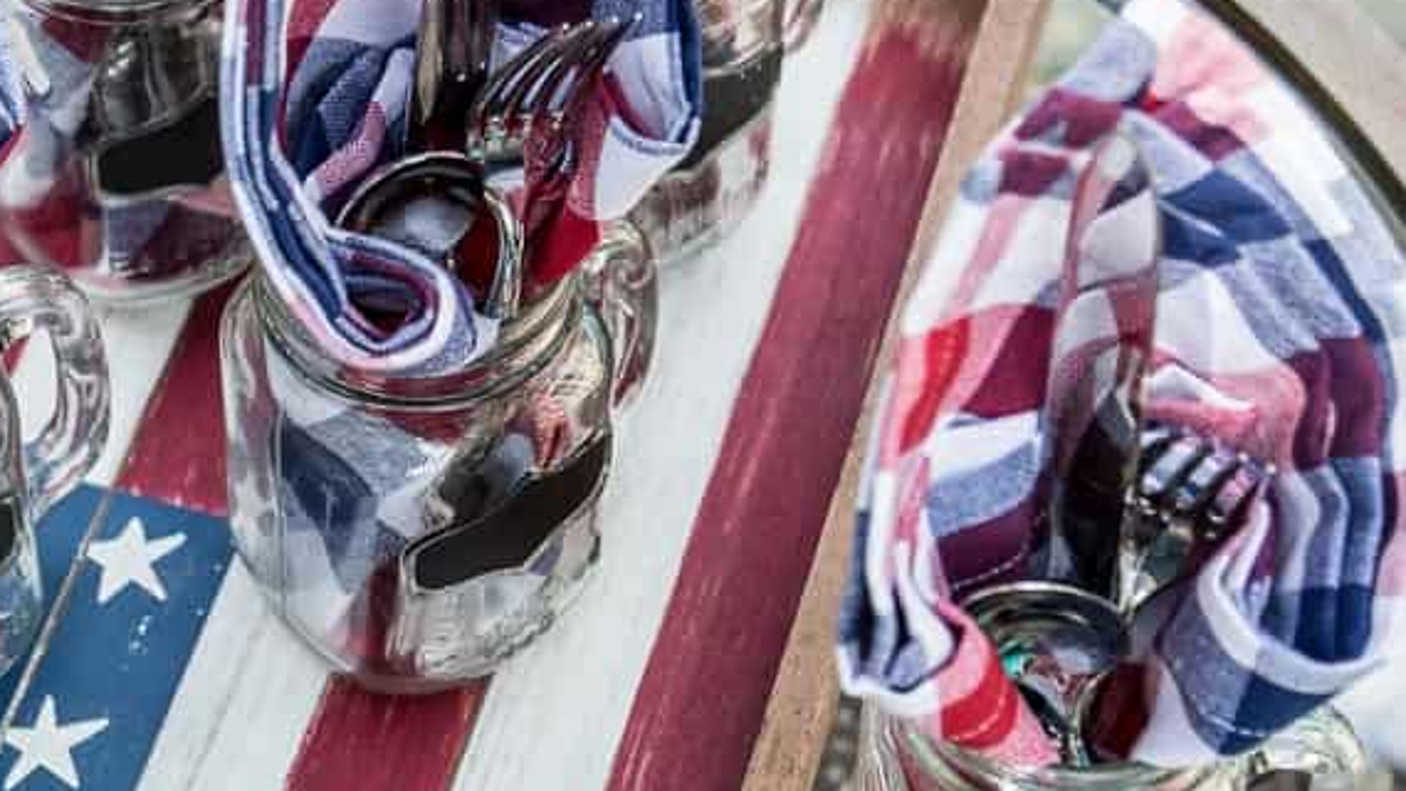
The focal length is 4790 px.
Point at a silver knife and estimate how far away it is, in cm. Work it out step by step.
Pixel: (1100, 364)
Endpoints: (1083, 584), (1125, 129)
Size in pixels = √((1125 − 1083)² + (584 − 129)²) = 457 px
Real size ≈ 10.1 cm
Depth = focal length × real size ÷ size in pixels = 4790 × 10.1 ÷ 457 = 105.9 cm
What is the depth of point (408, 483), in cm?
113.0
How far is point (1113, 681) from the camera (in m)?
1.081
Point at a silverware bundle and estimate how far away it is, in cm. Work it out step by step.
Pixel: (1108, 473)
Endpoints: (1083, 765), (1130, 134)
Size in pixels = √((1130 − 1083)² + (765 − 134)²) = 633 px
Real size ≈ 14.2 cm
Depth = focal length × real size ÷ size in pixels = 4790 × 14.2 ÷ 633 = 107.5 cm
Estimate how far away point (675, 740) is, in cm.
118.4
